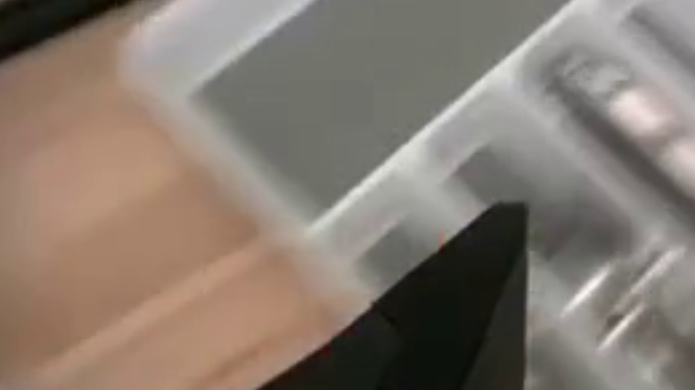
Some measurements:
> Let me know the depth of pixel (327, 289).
40.5 centimeters
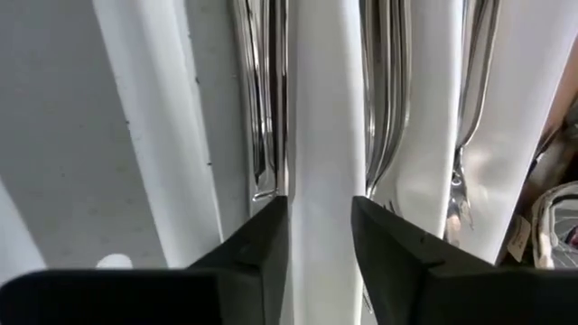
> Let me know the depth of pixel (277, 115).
11.7 centimeters
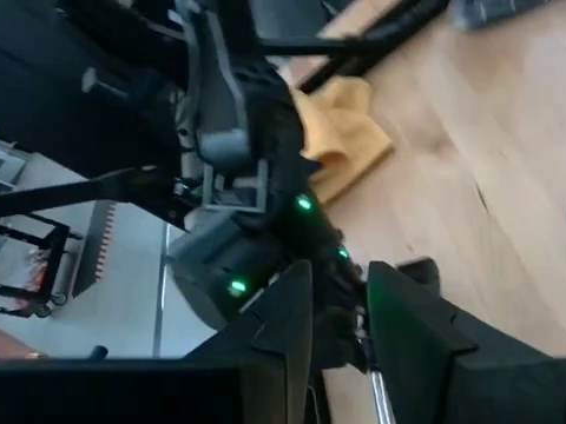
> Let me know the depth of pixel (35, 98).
214.6 centimeters
